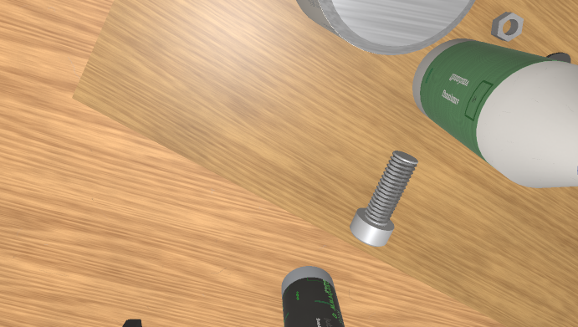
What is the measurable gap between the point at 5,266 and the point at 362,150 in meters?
0.32

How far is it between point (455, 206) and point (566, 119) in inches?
6.92

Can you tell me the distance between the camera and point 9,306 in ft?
1.15

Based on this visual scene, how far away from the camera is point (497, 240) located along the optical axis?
355 mm

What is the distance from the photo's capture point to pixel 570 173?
0.568 ft

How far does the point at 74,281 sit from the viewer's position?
34.5 cm

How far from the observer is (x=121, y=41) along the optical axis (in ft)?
0.87

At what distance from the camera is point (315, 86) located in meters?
0.29

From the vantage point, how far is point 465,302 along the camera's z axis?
38.1 centimetres

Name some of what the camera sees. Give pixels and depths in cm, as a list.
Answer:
- nut [513, 29]: 27.9 cm
- bottle [527, 114]: 18.2 cm
- can [387, 0]: 15.4 cm
- bolt [384, 201]: 30.4 cm

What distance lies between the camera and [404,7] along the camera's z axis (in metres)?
0.15

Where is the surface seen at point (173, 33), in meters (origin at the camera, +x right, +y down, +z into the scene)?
(-0.078, -0.087, 0.267)

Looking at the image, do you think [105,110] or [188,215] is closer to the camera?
[105,110]

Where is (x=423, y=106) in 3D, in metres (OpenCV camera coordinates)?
(0.092, -0.039, 0.282)

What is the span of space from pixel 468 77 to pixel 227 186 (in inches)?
7.31

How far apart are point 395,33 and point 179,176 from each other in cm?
20.8
